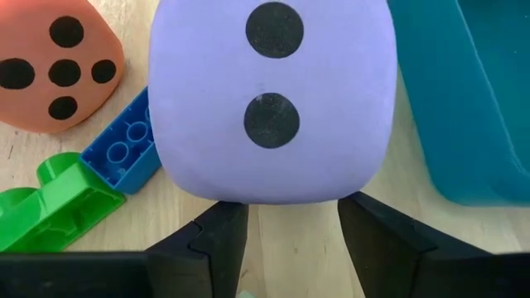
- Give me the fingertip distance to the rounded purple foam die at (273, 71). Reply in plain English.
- Measured from the fingertips, the rounded purple foam die is 5.4cm away.
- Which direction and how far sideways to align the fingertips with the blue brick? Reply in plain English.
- To line the gripper up with the blue brick, it needs to move 9.7cm to the left.
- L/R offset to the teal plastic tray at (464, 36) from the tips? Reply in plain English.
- Taken left-right from the claw, the teal plastic tray is located 7.7cm to the right.
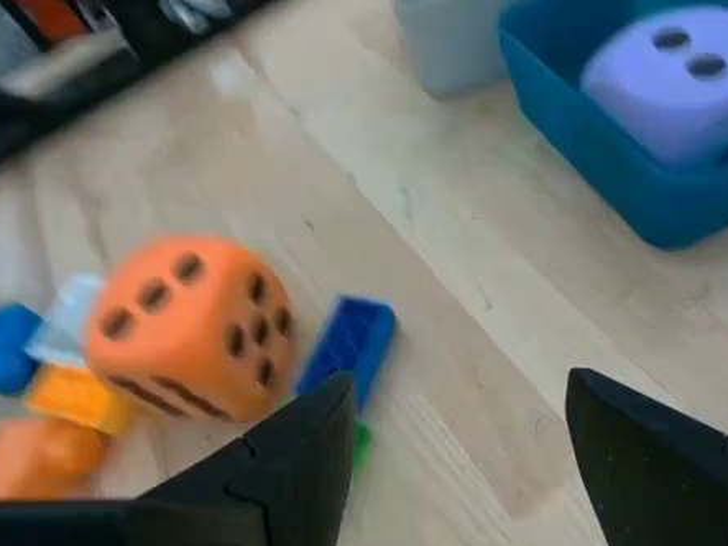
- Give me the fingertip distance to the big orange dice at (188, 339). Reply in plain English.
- Measured from the fingertips, the big orange dice at (188, 339) is 17.5cm away.
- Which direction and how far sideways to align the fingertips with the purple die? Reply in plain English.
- To line the gripper up with the purple die, it needs to move 12.0cm to the right.
